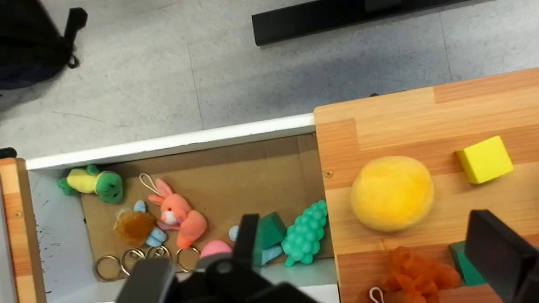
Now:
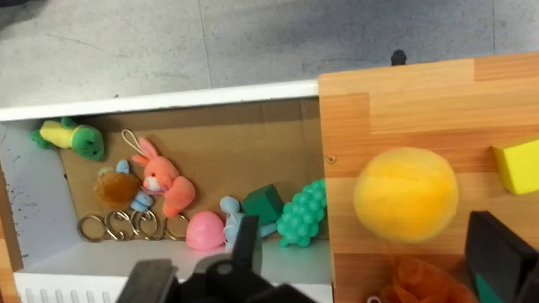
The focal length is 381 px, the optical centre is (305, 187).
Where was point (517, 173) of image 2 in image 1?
[476, 166]
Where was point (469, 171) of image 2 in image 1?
[441, 173]
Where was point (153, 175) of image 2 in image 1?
[170, 210]
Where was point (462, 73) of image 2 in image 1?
[425, 98]
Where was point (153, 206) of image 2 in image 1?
[166, 241]
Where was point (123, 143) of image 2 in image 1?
[140, 185]
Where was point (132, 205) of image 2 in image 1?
[148, 241]
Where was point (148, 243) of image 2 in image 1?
hidden
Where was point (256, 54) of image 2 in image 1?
[246, 117]
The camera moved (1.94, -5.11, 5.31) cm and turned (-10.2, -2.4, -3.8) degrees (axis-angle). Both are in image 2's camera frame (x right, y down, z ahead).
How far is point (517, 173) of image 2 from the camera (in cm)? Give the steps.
In image 1: (476, 166)
Lens distortion: small
Corrected for the turn = (476, 166) rotated by (10.2, 2.4, 3.8) degrees = (503, 108)
Parallax in y = 108 - 173 = -65 px
Pixels from centre = 108 - 187 = -79 px
Depth = (focal length * move down - pixels from centre * move ahead) / parallax = (381 * (-5.11) - (-79) * 5.31) / (-65) = (-1946.91 - (-419.49)) / (-65) = -1527.42 / (-65) = 23.5 cm
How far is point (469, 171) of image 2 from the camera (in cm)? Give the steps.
In image 1: (441, 173)
Lens distortion: small
Corrected for the turn = (441, 173) rotated by (10.2, 2.4, 3.8) degrees = (465, 113)
Parallax in y = 113 - 171 = -58 px
Pixels from centre = 113 - 187 = -74 px
Depth = (focal length * move down - pixels from centre * move ahead) / parallax = (381 * (-5.11) - (-74) * 5.31) / (-58) = (-1946.91 - (-392.94)) / (-58) = -1553.97 / (-58) = 26.8 cm
